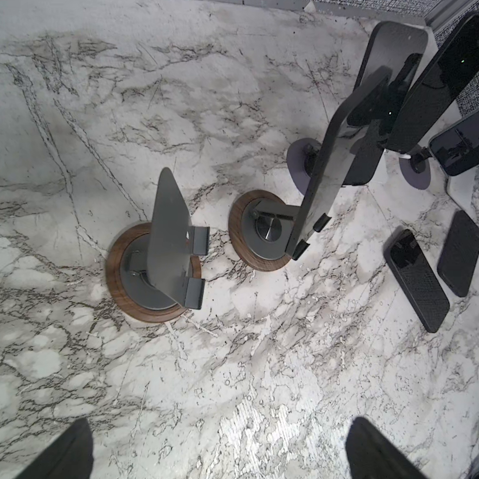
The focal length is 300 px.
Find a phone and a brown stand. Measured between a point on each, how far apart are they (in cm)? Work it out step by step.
Phone: pixel (405, 256), depth ~ 44.5 cm
Brown stand: pixel (148, 315), depth ~ 28.3 cm
Gap across the image ~ 35.1 cm
Depth gap = 44.5 - 28.3 = 16.2 cm
Distance = sqrt(gap across the image**2 + depth gap**2) = sqrt(35.1**2 + 16.2**2) = 38.7 cm
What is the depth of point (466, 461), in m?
0.447
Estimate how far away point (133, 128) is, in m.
0.312
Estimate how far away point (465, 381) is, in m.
0.475
